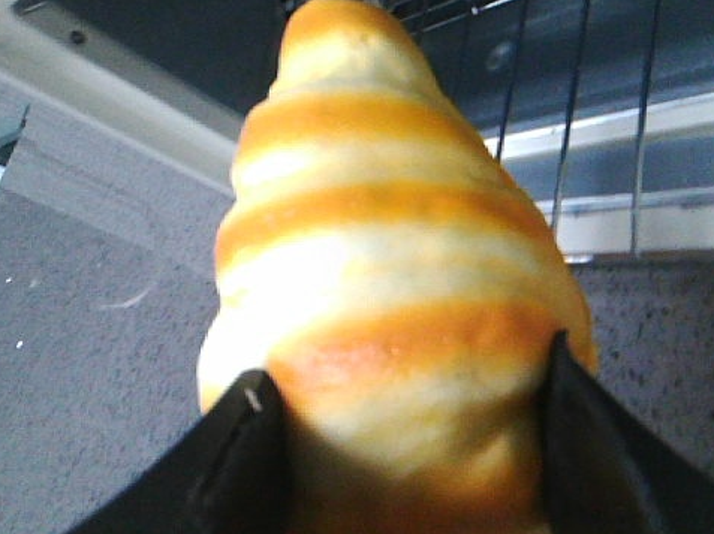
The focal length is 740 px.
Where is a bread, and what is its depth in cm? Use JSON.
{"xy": [394, 280], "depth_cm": 10.1}
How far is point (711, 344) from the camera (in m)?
0.225
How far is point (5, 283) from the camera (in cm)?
73.3
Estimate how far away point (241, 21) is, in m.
0.317
